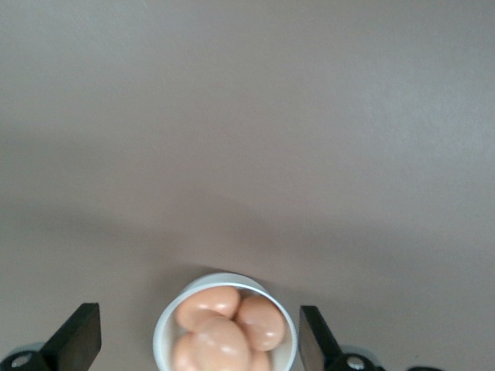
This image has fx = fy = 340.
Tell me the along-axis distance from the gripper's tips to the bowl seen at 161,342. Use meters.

Close to 0.119 m.

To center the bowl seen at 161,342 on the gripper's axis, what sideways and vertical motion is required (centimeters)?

Move 4.3 cm to the left and 8.7 cm down.

